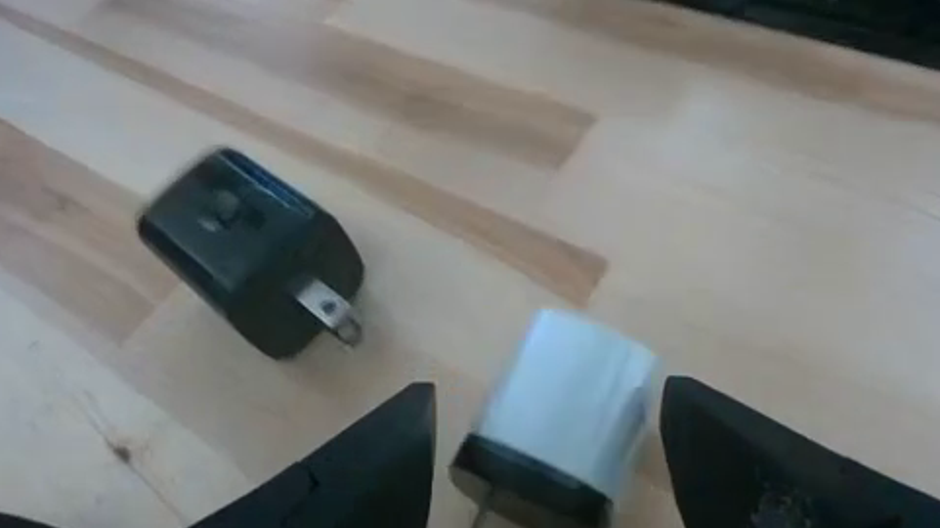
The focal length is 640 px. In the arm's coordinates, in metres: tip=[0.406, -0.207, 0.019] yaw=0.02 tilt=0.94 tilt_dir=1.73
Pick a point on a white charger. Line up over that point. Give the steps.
White charger: pixel (552, 419)
Where the gripper would land: (557, 402)
Error right in the image ~ -0.001 m
Error up in the image ~ -0.004 m
Image right, in the arm's axes = (cos(yaw), sin(yaw)) = (cos(0.02), sin(0.02)) = (1.000, 0.020)
Image up, in the arm's axes = (-sin(yaw), cos(yaw)) = (-0.020, 1.000)
Move = error right * image right + error up * image up = -0.001 * (1.000, 0.020) + (-0.004) * (-0.020, 1.000) = (-0.001, -0.004) m
Target = tip + move = (0.406, -0.207) + (-0.001, -0.004) = (0.405, -0.211) m
Length of the move = sqrt((-0.001)**2 + (-0.004)**2) = 0.004 m
Lined up already (within 0.02 m)? 0.004 < 0.02, so yes
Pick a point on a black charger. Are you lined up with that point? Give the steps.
Black charger: pixel (251, 270)
Where the gripper would land: (557, 402)
Error right in the image ~ -0.062 m
Error up in the image ~ 0.032 m
Image right, in the arm's axes = (cos(yaw), sin(yaw)) = (cos(0.02), sin(0.02)) = (1.000, 0.020)
Image up, in the arm's axes = (-sin(yaw), cos(yaw)) = (-0.020, 1.000)
Move = error right * image right + error up * image up = -0.062 * (1.000, 0.020) + 0.032 * (-0.020, 1.000) = (-0.063, 0.031) m
Target = tip + move = (0.406, -0.207) + (-0.063, 0.031) = (0.343, -0.176) m
Length of the move = sqrt((-0.063)**2 + 0.031**2) = 0.070 m
Lined up (within 0.02 m)? 0.070 >= 0.02, so no
